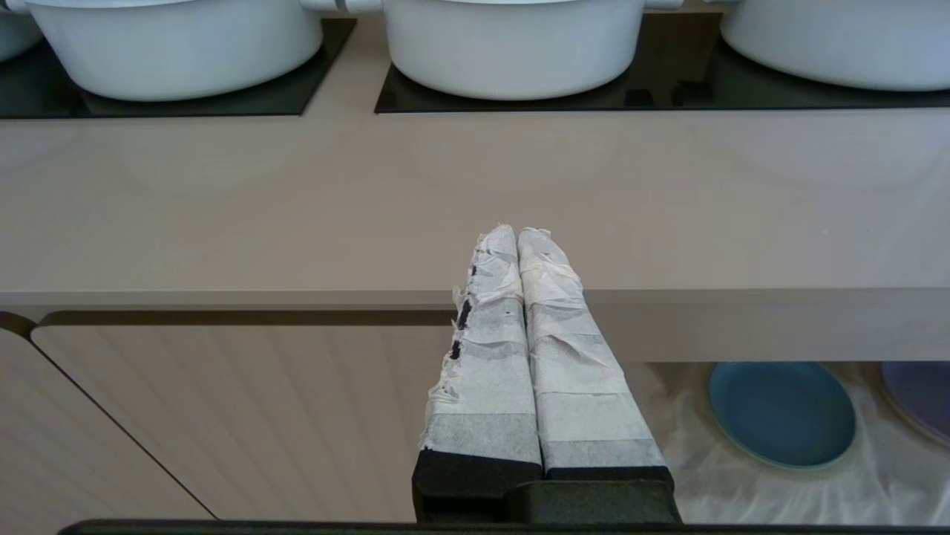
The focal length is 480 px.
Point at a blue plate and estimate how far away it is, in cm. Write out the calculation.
Position in the image: (781, 412)
Edges: (713, 416), (856, 416)
Span in the image = 856 - 713 = 143 px
Actual span ~ 19.3 cm
Distance from the camera = focal length * actual span / span in the image = 480 * 19.3 / 143 = 64.8 cm
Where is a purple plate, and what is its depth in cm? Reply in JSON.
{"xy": [919, 397], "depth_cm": 70.6}
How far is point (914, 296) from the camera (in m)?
0.335
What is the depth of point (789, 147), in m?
0.464
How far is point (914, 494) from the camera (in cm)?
65.4
